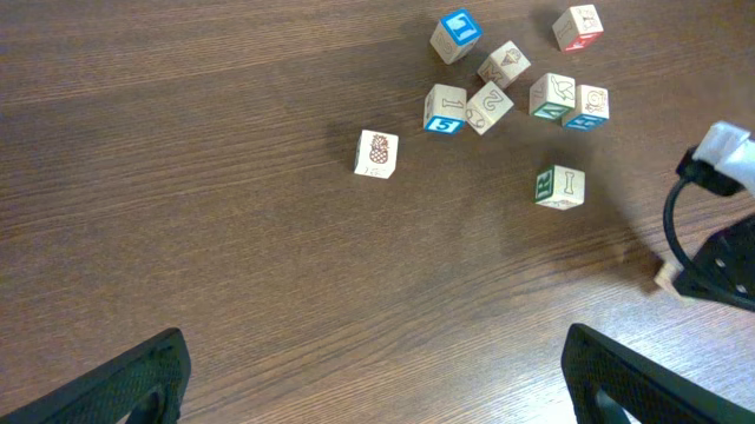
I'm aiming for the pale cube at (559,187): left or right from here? It's right for the pale cube at (559,187).
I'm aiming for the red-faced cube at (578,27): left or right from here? It's right for the red-faced cube at (578,27).
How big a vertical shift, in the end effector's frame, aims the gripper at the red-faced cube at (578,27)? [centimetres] Should be 7.2cm up.
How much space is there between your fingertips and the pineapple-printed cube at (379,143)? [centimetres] The pineapple-printed cube at (379,143) is 23.6cm away.
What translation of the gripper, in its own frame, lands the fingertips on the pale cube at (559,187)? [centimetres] You'd move 16.0cm right, 5.6cm down and 24.1cm forward.
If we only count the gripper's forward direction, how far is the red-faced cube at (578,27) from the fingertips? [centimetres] 34.9cm more.
